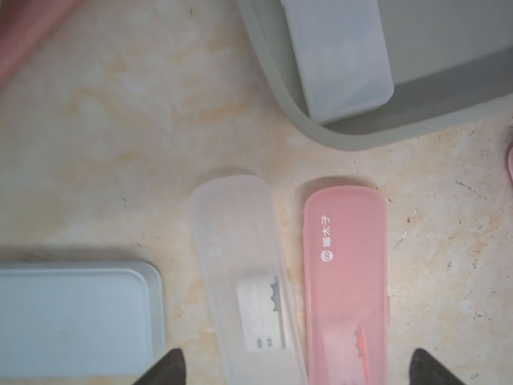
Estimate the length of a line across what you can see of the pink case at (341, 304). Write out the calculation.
True size ~ 7.7 cm
Opposite edges: (306, 305), (388, 303)
Size in the image = sqrt((388 - 306)**2 + (305 - 303)**2) = 82 px
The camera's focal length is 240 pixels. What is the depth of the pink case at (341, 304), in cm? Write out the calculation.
Depth = focal length * true size / size in the image = 240 * 7.7 / 82 = 22.5 cm
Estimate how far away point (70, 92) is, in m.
0.211
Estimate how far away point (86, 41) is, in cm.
20.6
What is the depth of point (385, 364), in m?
0.242
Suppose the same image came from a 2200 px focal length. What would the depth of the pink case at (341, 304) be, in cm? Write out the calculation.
Depth = focal length * true size / size in the image = 2200 * 7.7 / 82 = 206.6 cm
